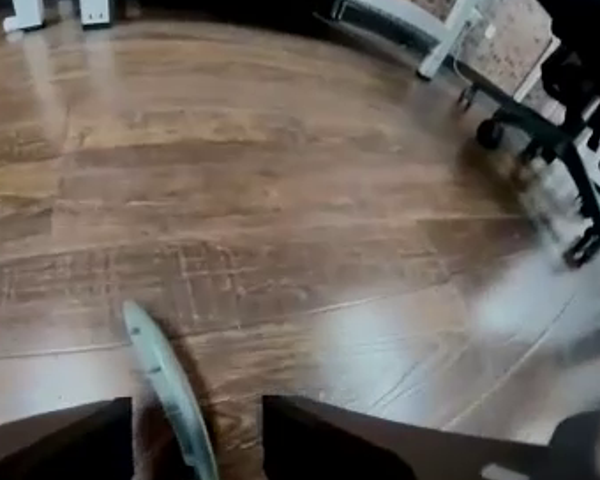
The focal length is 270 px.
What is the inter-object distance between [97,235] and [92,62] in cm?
30.5

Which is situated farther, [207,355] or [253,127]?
[253,127]

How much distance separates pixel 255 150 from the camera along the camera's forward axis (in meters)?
0.236

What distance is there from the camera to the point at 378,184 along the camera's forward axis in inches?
11.14

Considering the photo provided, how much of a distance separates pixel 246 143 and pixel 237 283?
0.468 feet

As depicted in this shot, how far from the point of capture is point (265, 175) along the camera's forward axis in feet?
0.725

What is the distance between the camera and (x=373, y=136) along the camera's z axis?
35.2cm

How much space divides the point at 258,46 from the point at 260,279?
0.473m

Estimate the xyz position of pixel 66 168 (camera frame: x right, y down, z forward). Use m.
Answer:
(-0.168, -0.062, 0.147)

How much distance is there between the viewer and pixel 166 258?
0.142 m

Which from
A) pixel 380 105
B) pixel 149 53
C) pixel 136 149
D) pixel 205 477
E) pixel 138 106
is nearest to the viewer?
pixel 205 477

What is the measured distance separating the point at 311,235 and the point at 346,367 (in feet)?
0.306

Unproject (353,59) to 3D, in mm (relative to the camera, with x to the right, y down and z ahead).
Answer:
(150, -422, 609)

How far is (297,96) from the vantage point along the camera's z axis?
1.137 ft

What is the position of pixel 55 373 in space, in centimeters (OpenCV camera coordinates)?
(-11.1, 6.4, 8.0)

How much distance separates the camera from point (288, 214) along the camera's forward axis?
20.4 cm

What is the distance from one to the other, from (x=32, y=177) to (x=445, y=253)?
14.29 inches

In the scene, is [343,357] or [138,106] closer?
[343,357]

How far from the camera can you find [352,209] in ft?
0.786

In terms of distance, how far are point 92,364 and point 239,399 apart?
0.076 m

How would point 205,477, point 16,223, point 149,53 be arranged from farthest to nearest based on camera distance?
point 149,53 → point 16,223 → point 205,477

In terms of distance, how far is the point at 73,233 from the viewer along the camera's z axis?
123mm
